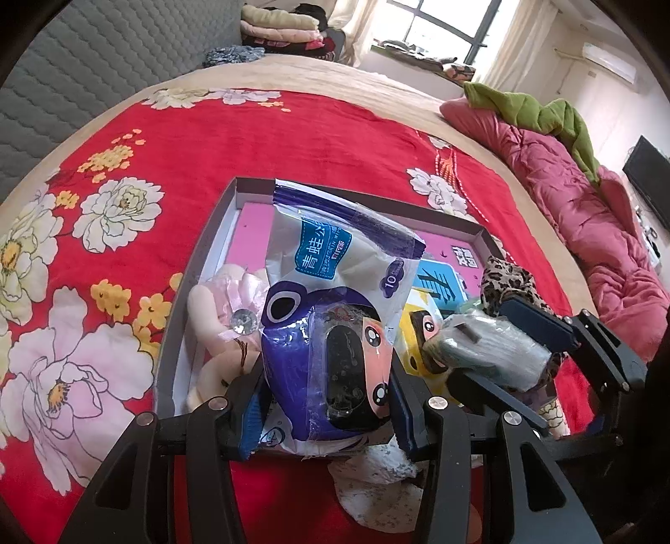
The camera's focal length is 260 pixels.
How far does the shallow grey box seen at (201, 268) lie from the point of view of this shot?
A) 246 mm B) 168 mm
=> B)
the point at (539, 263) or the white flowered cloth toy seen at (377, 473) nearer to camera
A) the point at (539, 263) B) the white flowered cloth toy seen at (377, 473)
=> B)
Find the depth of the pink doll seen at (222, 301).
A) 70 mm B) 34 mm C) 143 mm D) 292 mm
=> C)
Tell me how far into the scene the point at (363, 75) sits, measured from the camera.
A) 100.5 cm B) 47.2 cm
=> A)
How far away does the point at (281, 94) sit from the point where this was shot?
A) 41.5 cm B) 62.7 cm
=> A)
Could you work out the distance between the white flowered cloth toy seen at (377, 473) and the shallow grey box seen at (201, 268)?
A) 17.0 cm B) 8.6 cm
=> A)
